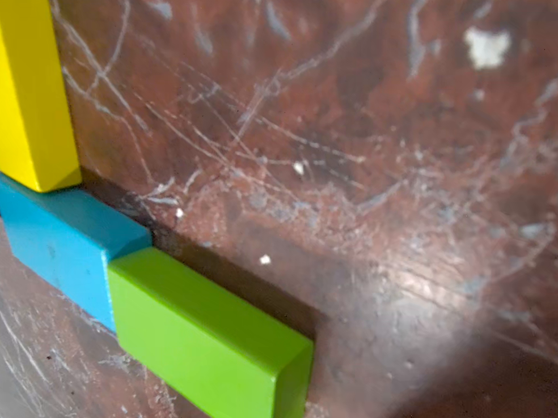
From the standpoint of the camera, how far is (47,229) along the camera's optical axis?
0.135 meters

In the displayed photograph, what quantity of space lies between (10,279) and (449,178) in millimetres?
229

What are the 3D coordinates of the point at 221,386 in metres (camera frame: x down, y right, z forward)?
(0.042, -0.014, 0.098)

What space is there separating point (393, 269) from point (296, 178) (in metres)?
0.028

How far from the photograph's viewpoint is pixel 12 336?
0.834 ft

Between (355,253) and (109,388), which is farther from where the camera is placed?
(109,388)

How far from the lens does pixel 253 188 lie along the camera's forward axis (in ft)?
0.308

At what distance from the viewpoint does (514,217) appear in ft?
0.182

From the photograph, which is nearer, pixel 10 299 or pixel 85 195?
pixel 85 195

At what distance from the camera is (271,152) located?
0.286ft

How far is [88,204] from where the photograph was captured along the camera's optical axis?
0.446ft

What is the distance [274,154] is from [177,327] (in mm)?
49

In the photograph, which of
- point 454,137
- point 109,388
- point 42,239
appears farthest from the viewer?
point 109,388

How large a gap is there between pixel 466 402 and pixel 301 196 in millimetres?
54

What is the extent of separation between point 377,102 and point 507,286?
0.125 ft

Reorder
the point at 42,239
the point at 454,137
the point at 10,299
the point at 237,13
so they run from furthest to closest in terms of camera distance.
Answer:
the point at 10,299
the point at 42,239
the point at 237,13
the point at 454,137

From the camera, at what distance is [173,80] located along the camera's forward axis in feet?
0.333

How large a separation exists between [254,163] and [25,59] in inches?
2.88

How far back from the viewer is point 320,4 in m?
0.071

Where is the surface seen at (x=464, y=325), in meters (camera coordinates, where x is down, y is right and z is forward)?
(0.021, 0.035, 0.066)

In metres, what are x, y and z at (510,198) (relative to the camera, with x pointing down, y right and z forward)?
(-0.002, 0.037, 0.055)

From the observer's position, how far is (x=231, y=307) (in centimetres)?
10.2

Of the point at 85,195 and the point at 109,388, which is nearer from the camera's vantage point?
the point at 85,195
